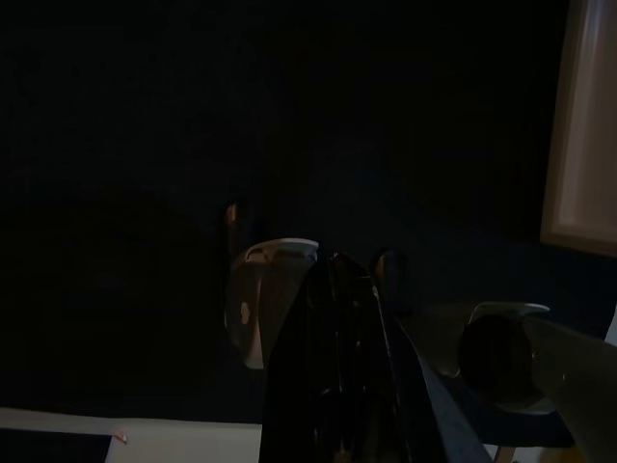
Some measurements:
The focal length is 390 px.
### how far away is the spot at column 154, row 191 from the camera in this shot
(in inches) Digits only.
23.6

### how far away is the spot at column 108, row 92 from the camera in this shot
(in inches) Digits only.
22.0

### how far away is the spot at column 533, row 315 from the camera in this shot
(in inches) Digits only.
14.4

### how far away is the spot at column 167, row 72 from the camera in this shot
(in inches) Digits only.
22.5

